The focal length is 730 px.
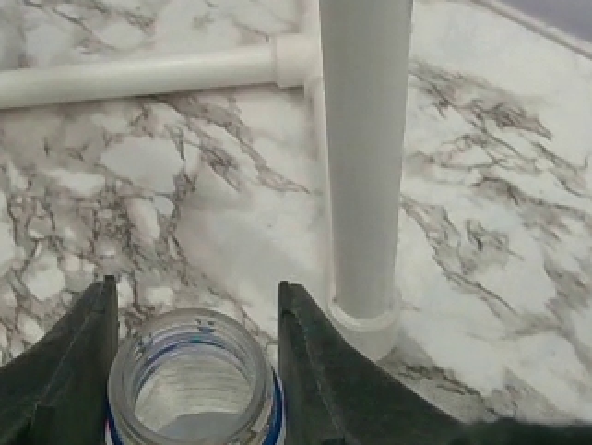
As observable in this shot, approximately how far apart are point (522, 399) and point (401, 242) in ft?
0.338

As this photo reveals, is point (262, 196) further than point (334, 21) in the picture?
Yes

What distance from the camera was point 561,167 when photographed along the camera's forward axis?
431 millimetres

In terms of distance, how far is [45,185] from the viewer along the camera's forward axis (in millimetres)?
445

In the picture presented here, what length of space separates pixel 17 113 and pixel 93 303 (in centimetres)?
39.5

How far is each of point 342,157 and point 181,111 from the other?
0.254m

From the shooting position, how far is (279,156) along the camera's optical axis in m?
0.447

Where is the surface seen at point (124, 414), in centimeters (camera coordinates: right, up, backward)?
(-3.1, -3.4, -12.7)

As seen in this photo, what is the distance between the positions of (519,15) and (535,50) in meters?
0.037

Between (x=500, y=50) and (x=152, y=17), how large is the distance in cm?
24.9

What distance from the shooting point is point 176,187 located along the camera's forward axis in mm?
438

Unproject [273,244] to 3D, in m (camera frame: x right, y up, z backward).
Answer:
(-0.013, -0.012, -0.411)

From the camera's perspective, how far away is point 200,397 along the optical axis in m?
0.142

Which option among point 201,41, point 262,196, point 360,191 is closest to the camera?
point 360,191

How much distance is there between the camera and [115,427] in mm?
122

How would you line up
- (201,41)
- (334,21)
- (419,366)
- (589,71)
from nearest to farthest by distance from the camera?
(334,21) < (419,366) < (589,71) < (201,41)

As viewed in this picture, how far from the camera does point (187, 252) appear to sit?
16.16 inches

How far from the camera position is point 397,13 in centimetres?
19.2

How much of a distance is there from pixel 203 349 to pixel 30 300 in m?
0.289

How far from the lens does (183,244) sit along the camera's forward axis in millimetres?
414

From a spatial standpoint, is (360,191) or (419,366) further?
(419,366)

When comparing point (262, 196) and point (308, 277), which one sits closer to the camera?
point (308, 277)

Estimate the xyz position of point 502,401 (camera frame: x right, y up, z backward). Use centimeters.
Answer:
(9.7, -8.5, -35.3)
